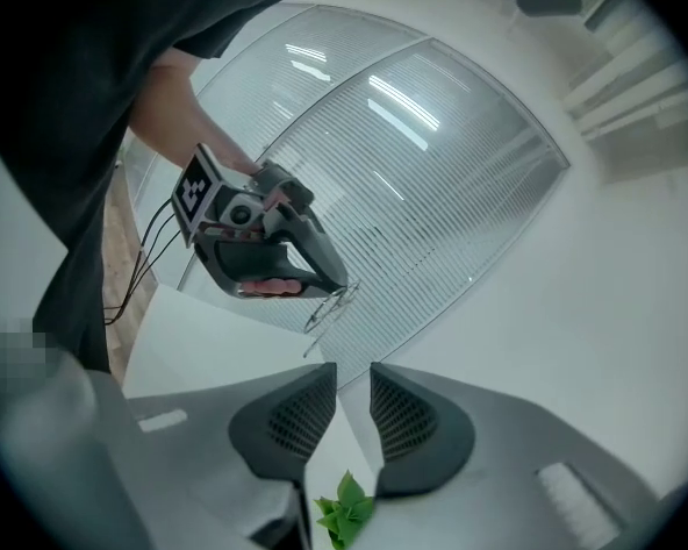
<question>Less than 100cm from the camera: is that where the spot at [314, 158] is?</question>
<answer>yes</answer>
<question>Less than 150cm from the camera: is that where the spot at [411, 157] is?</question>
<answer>yes</answer>
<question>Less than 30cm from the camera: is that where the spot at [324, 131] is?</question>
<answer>no</answer>
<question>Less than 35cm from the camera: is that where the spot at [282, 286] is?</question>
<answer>yes</answer>
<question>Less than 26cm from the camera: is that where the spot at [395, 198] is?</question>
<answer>no</answer>
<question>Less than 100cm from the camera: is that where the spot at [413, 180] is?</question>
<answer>yes</answer>
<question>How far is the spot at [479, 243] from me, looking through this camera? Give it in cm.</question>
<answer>about 61.6cm</answer>
